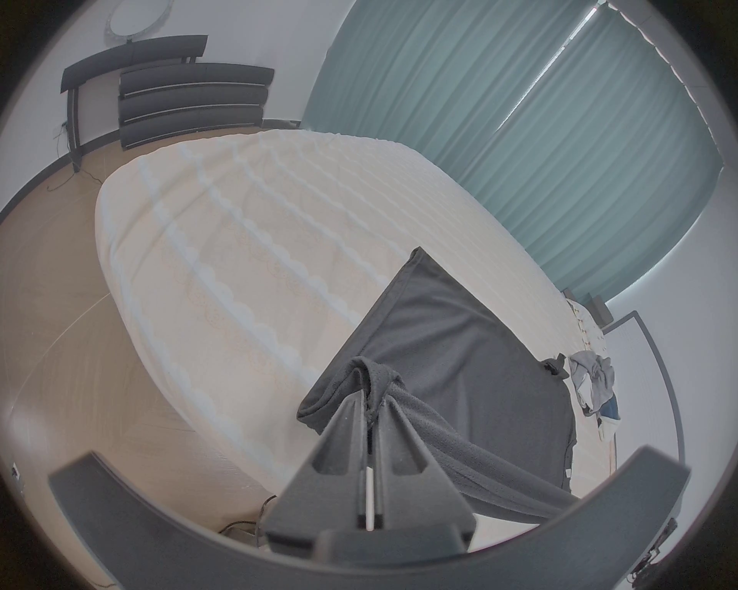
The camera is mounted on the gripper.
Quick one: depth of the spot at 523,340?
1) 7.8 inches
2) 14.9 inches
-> 2
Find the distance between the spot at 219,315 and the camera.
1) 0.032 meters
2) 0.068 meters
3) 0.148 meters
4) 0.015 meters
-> 3
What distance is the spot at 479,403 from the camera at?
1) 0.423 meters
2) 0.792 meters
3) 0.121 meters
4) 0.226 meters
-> 4
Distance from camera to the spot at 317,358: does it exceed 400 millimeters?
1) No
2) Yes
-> 1
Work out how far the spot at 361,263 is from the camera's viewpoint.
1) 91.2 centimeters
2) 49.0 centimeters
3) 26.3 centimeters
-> 3
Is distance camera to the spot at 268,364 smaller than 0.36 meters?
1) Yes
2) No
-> 1
